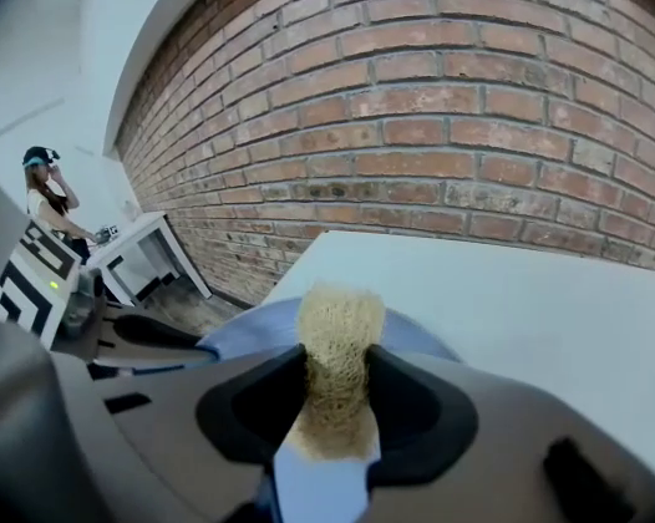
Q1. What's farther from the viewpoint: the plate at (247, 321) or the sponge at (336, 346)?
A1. The plate, I'd say.

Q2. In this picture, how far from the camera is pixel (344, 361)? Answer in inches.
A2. 3.8 in or so.

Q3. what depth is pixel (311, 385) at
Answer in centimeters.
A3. 10.0 cm from the camera.

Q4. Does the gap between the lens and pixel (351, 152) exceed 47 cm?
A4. nope

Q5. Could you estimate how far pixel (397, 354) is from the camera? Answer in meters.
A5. Around 0.090 m.

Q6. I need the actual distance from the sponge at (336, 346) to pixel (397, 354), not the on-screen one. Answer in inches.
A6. Somewhere around 1.3 in.

